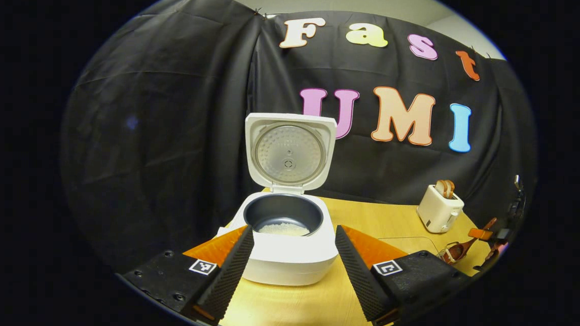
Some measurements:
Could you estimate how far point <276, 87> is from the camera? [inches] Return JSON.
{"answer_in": 30.0}
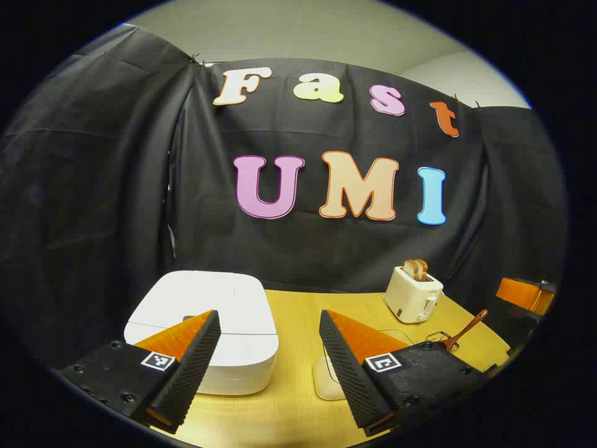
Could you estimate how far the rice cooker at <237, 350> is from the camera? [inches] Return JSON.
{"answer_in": 7.6}
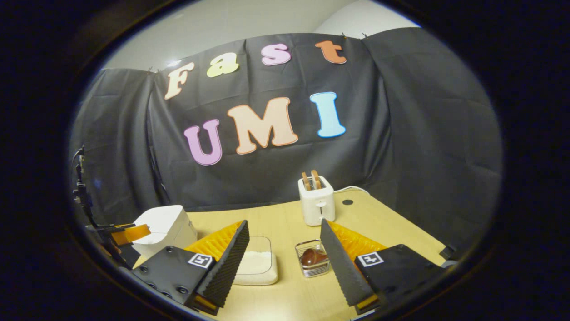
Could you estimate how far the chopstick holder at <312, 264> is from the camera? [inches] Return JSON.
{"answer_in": 9.9}
